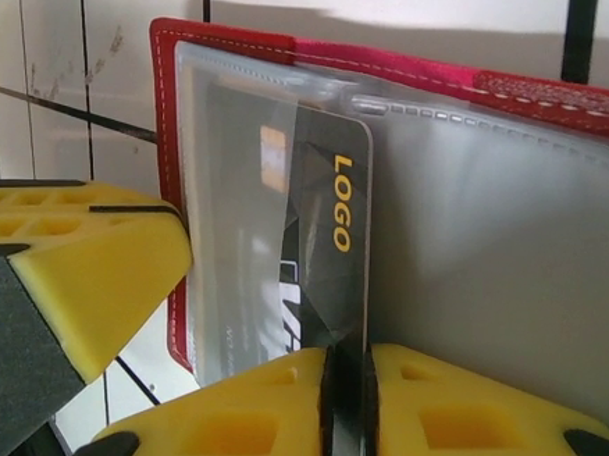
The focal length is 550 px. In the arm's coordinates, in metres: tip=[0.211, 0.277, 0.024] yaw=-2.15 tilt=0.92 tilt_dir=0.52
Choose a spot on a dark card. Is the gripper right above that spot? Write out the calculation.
Dark card: pixel (327, 237)
Spot straight below the gripper: (349, 375)
Gap right in the image ~ -0.005 m
Gap up in the image ~ 0.023 m
Image right, in the arm's axes = (cos(yaw), sin(yaw)) = (cos(-2.15), sin(-2.15)) = (-0.547, -0.837)
Image up, in the arm's axes = (-sin(yaw), cos(yaw)) = (0.837, -0.547)
Move = gap right * image right + gap up * image up = -0.005 * (-0.547, -0.837) + 0.023 * (0.837, -0.547) = (0.022, -0.008) m
New position = tip + move = (0.211, 0.277) + (0.022, -0.008) = (0.233, 0.269) m
Length of the move = sqrt(0.022**2 + (-0.008)**2) = 0.023 m
Lined up (within 0.02 m)? 0.023 >= 0.02, so no
